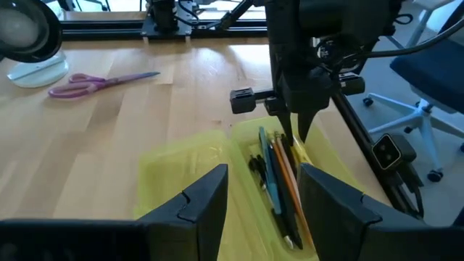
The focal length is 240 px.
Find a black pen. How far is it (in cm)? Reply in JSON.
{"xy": [287, 206], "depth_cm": 32.1}
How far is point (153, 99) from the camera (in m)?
0.468
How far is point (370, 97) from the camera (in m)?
1.665
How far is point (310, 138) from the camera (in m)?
0.408
